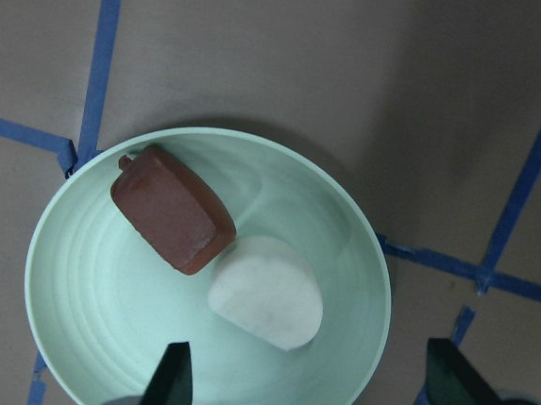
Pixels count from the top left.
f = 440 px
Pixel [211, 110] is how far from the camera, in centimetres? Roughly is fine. 22 centimetres
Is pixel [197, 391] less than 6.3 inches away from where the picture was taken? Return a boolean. False
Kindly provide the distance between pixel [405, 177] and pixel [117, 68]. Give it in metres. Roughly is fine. 0.16 metres
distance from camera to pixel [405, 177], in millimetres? 228 millimetres
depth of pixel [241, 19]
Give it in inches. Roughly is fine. 8 inches
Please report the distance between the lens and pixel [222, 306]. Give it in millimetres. 219 millimetres
